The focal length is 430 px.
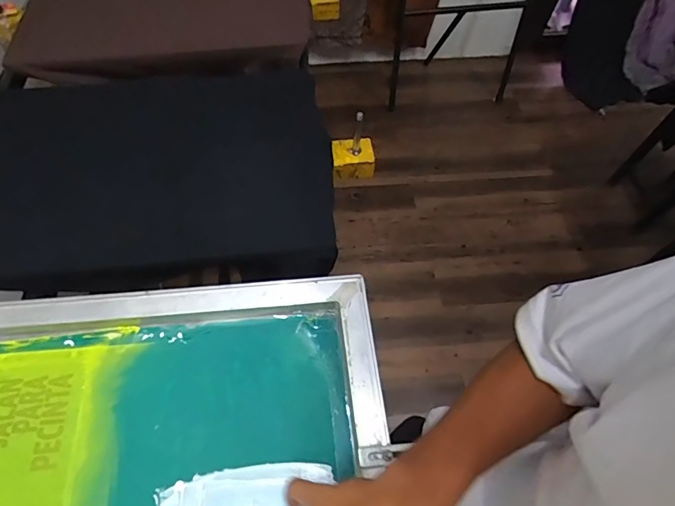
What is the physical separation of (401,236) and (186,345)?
122.8 centimetres

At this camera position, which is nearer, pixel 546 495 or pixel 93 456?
pixel 546 495

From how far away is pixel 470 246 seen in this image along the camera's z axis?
1.661 metres

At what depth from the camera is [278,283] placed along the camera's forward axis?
544mm

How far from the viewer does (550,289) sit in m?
0.379

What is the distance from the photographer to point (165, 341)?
52.2 cm

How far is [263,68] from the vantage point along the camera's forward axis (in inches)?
35.03

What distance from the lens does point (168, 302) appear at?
521mm

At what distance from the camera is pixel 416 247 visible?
5.388 ft

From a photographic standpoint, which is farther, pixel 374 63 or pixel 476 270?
pixel 374 63

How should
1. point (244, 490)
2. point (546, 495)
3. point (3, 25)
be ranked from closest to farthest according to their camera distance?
point (546, 495), point (244, 490), point (3, 25)

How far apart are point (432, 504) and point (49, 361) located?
469 millimetres

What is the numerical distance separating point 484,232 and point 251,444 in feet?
4.648

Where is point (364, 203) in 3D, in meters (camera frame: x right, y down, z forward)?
(0.110, -0.210, 1.809)

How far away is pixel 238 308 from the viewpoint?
526 mm

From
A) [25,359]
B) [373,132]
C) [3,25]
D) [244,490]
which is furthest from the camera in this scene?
[373,132]

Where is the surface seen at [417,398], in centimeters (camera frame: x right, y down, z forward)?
(24.3, 44.9, 132.9)

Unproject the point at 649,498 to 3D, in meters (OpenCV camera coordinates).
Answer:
(0.144, 0.114, 0.207)

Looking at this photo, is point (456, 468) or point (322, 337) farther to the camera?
point (322, 337)

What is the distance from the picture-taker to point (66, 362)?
50.3cm

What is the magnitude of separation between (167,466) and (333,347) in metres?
0.227

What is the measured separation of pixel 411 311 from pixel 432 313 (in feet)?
0.227

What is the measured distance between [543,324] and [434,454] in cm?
14.1
